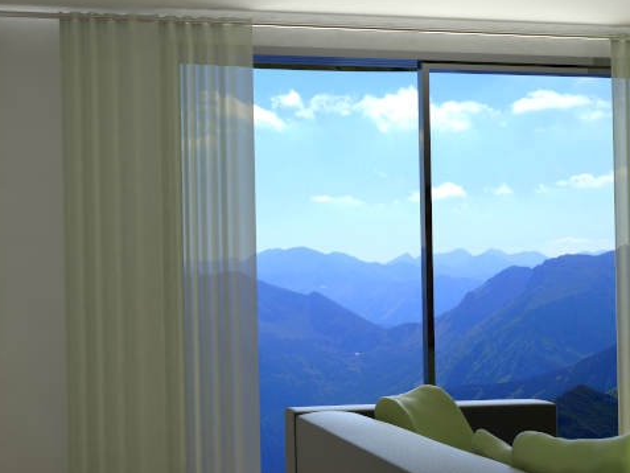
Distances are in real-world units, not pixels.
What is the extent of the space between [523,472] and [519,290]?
34.8 ft

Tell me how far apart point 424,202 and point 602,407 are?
6.66 metres

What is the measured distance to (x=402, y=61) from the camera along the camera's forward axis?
6.83m

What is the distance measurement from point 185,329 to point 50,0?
1.85 m

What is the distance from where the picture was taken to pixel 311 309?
1287cm

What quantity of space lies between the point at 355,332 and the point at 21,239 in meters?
6.96

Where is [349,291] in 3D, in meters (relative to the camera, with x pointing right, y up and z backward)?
(0.38, -0.61, -12.95)

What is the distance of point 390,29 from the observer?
663 centimetres

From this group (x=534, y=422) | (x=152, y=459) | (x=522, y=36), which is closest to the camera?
(x=534, y=422)

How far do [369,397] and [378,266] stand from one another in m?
1.45

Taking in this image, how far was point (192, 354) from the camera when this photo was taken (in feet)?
20.7

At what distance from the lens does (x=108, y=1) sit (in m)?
6.31

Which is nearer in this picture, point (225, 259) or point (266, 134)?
point (225, 259)

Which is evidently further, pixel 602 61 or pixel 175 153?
pixel 602 61

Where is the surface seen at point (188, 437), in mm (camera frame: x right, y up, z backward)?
(-683, -1088, -6320)

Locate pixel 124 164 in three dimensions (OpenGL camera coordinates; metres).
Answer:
(-1.01, 0.38, -6.36)

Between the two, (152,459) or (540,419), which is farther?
(152,459)

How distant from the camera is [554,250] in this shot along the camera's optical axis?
42.1 ft

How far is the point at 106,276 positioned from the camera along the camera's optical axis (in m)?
6.31

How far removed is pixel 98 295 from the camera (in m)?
6.25

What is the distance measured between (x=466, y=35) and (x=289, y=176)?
6.20 meters

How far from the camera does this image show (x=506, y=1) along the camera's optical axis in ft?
20.8

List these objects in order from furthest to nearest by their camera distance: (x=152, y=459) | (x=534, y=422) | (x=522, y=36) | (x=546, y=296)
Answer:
1. (x=546, y=296)
2. (x=522, y=36)
3. (x=152, y=459)
4. (x=534, y=422)
